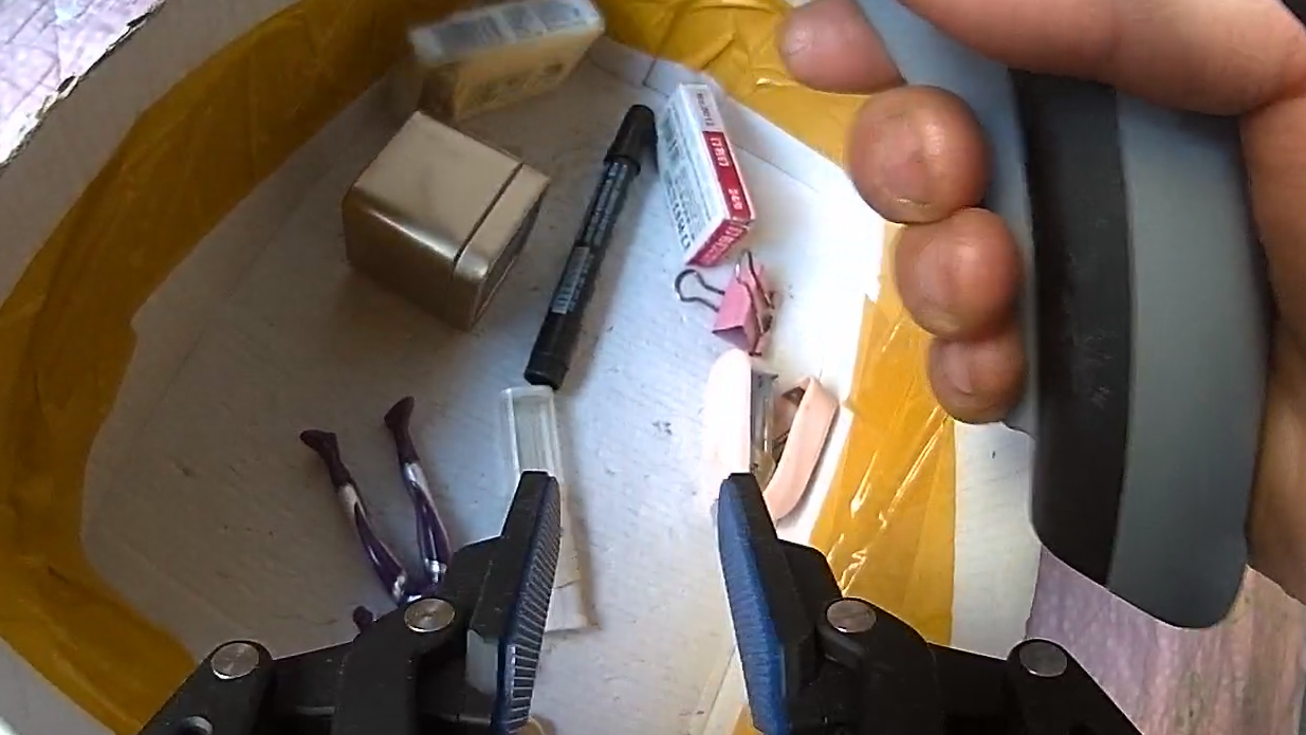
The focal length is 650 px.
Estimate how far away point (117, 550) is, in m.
0.151
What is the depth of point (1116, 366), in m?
0.067
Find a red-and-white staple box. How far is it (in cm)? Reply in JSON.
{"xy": [707, 172], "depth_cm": 24.4}
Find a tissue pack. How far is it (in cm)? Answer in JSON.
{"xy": [507, 51], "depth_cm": 22.6}
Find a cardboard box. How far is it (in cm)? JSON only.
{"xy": [204, 31], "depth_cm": 12.1}
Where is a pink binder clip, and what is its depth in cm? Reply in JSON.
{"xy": [742, 305], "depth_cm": 25.5}
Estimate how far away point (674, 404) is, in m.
0.241
